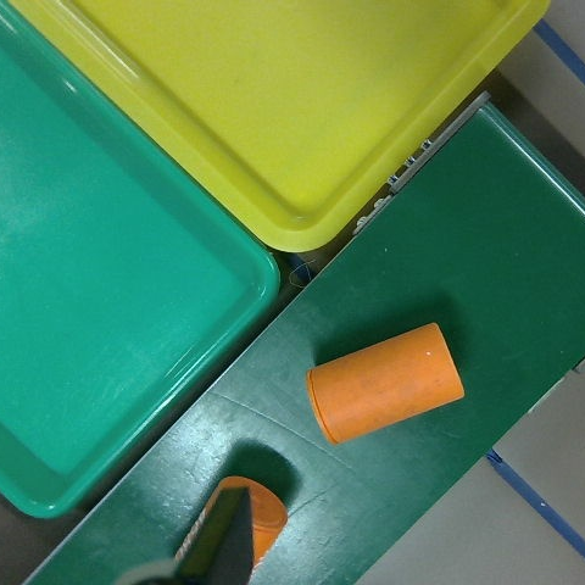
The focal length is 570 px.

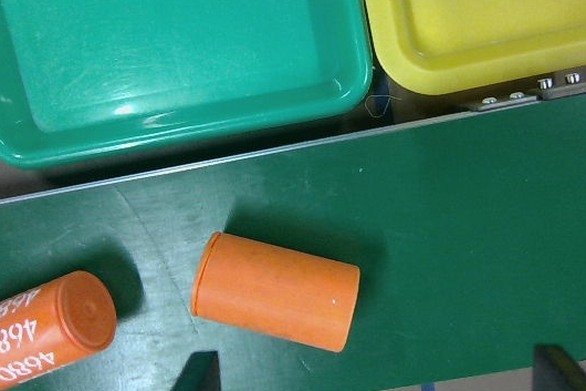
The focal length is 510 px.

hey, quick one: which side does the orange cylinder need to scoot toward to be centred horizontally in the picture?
Right

